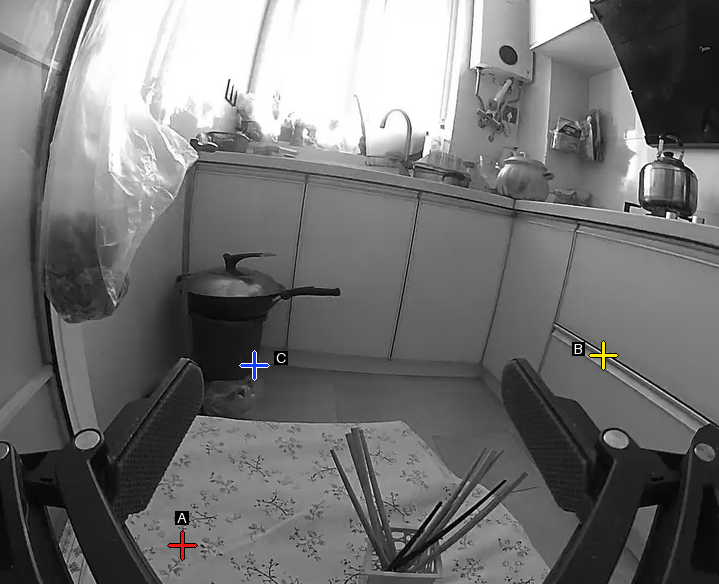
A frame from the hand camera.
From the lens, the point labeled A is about 34.2 centimetres away.
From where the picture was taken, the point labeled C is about 115.1 centimetres away.
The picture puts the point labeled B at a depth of 82.0 centimetres.
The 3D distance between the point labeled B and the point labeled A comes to 100.2 centimetres.
